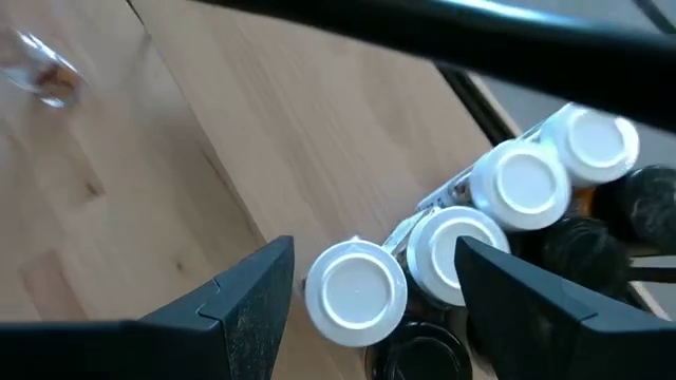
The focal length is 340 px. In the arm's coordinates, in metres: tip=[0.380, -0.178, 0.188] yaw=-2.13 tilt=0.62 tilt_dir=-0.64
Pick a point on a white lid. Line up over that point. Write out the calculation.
White lid: at (355, 283)
Where the gripper would land: (363, 258)
Offset right in the picture ~ -0.004 m
Offset up in the picture ~ -0.011 m
Picture right, in the arm's axes = (cos(yaw), sin(yaw)) = (cos(-2.13), sin(-2.13)) = (-0.531, -0.848)
Picture up, in the arm's axes = (-sin(yaw), cos(yaw)) = (0.848, -0.531)
Move = offset right * picture right + offset up * picture up = -0.004 * (-0.531, -0.848) + (-0.011) * (0.848, -0.531) = (-0.007, 0.009) m
Target = tip + move = (0.380, -0.178) + (-0.007, 0.009) = (0.373, -0.169) m
Length of the move = sqrt((-0.007)**2 + 0.009**2) = 0.011 m
Lined up already (within 0.02 m)? 0.011 < 0.02, so yes
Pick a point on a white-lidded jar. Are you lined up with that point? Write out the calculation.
White-lidded jar: at (520, 183)
Where the gripper would land: (363, 258)
Offset right in the picture ~ 0.076 m
Offset up in the picture ~ 0.036 m
Picture right, in the arm's axes = (cos(yaw), sin(yaw)) = (cos(-2.13), sin(-2.13)) = (-0.531, -0.848)
Picture up, in the arm's axes = (-sin(yaw), cos(yaw)) = (0.848, -0.531)
Move = offset right * picture right + offset up * picture up = 0.076 * (-0.531, -0.848) + 0.036 * (0.848, -0.531) = (-0.010, -0.084) m
Target = tip + move = (0.380, -0.178) + (-0.010, -0.084) = (0.370, -0.262) m
Length of the move = sqrt((-0.010)**2 + (-0.084)**2) = 0.085 m
Lined up (within 0.02 m)? 0.085 >= 0.02, so no
